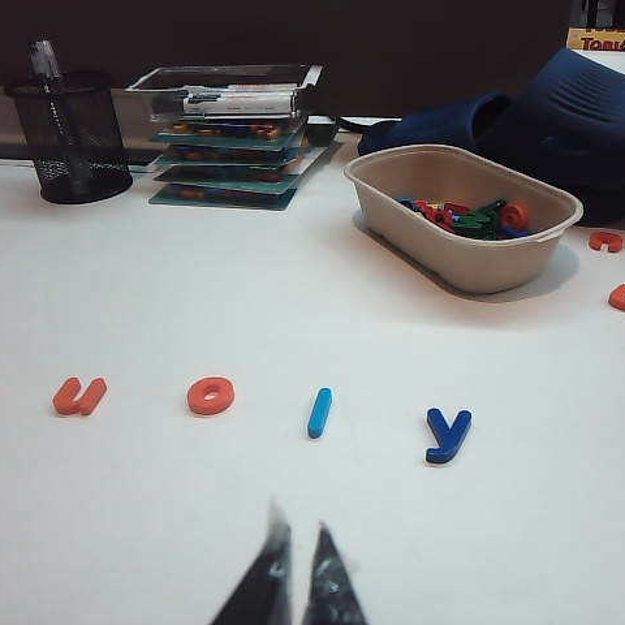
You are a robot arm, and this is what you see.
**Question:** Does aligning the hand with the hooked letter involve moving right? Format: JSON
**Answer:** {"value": false}

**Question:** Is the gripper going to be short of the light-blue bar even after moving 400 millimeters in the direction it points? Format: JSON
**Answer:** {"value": false}

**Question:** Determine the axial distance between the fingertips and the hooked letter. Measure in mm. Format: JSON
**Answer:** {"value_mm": 187}

